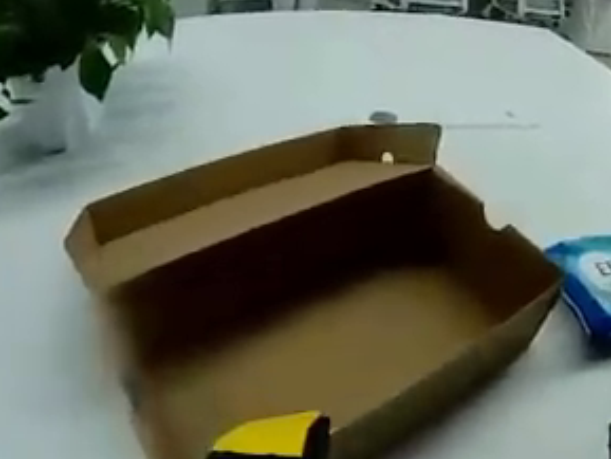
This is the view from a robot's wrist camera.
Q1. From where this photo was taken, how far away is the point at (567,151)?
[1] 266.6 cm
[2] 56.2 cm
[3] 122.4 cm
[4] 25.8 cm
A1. 2

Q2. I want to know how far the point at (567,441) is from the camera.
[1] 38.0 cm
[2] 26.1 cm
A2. 2

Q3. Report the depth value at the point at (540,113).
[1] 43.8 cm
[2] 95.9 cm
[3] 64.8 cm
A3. 3

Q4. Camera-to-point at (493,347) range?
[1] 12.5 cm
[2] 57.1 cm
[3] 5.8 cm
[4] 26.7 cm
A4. 4

